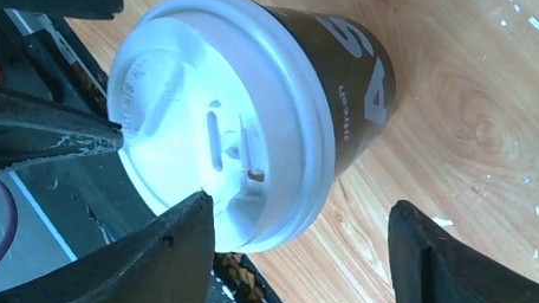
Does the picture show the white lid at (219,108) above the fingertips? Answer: Yes.
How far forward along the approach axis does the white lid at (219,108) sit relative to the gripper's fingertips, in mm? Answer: Around 24 millimeters forward.
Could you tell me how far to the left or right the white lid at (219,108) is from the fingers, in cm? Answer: Should be 2.4 centimeters to the left.
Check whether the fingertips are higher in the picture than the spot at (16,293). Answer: Yes.
